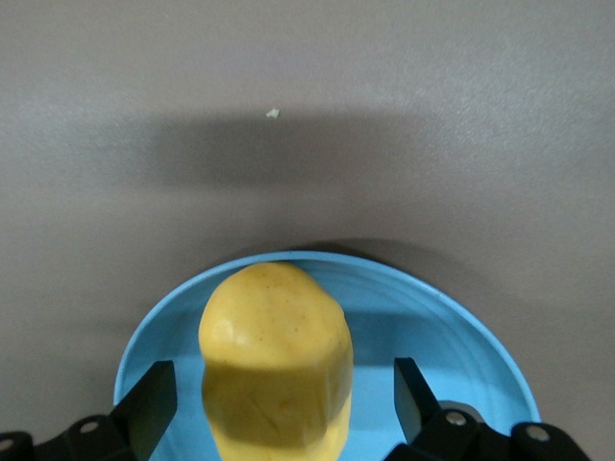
Input: If I drew a straight line from the plate located at (453, 337) to the surface at (158, 236), how long would it be (cm)?
Output: 15cm
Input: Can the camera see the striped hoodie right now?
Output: no
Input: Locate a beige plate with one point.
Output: no beige plate visible
Input: Give the pixel coordinates of the potato.
Output: (277, 355)
Input: Where in the image do you see a small pale crumb, and how far from the camera (in cm)?
Output: (273, 113), 16cm
